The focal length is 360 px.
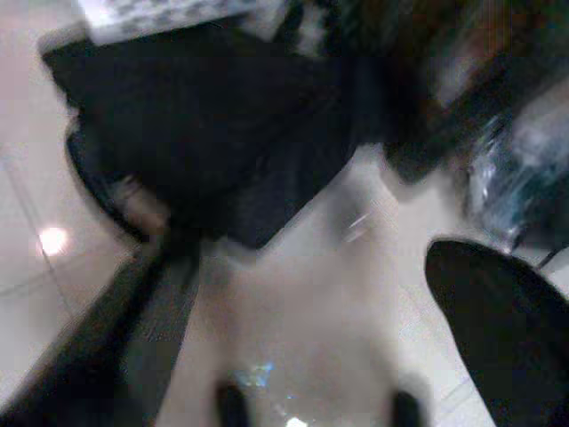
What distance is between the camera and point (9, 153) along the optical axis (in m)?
0.674

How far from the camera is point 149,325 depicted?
66 millimetres

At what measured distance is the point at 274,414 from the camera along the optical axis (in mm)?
653

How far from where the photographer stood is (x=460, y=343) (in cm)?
9.4

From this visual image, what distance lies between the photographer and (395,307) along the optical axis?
71.9cm

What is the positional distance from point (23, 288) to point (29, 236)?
0.095 m

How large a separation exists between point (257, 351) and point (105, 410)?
64.8 centimetres

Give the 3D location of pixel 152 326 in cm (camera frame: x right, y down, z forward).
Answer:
(-2.5, 2.1, 6.6)

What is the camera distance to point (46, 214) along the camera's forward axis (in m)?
0.666

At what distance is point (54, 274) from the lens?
2.120ft

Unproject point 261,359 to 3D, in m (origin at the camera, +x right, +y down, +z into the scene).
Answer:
(-0.048, 0.273, 0.664)

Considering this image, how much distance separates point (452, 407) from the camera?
68.4cm

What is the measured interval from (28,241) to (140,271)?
2.429 ft

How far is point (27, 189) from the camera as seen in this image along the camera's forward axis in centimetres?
67.4

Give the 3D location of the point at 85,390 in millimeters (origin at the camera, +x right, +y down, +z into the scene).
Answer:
(-32, 28, 56)
